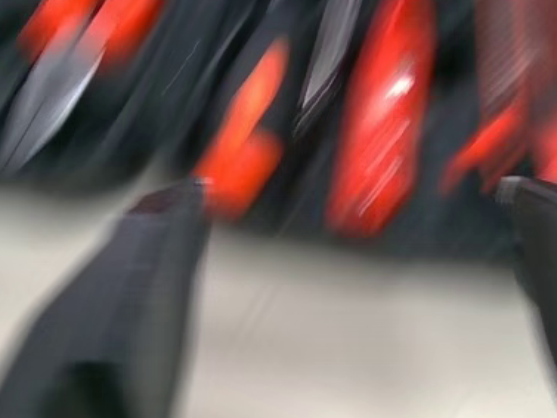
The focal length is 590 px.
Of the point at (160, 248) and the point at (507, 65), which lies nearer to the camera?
the point at (160, 248)
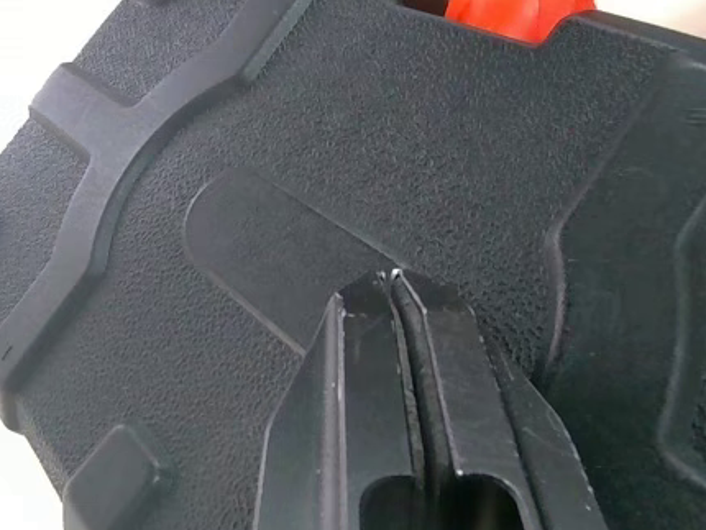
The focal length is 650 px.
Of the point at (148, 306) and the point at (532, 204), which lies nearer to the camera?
the point at (532, 204)
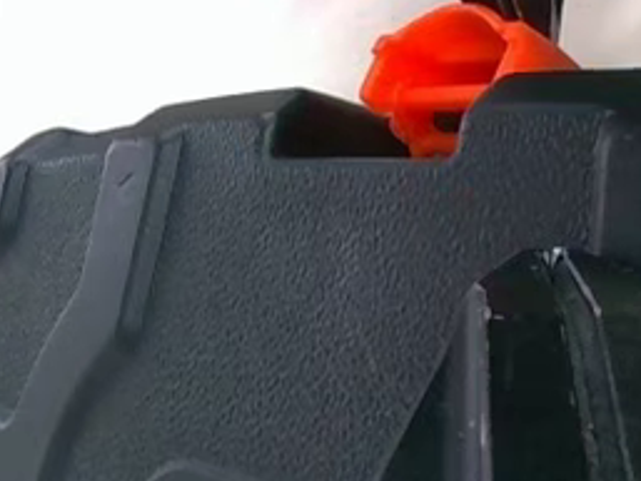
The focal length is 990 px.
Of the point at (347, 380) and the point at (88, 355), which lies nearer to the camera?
the point at (347, 380)
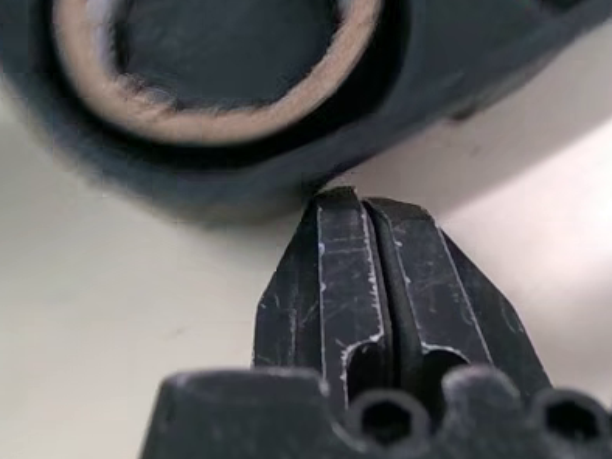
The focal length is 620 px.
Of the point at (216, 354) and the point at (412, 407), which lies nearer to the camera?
the point at (412, 407)
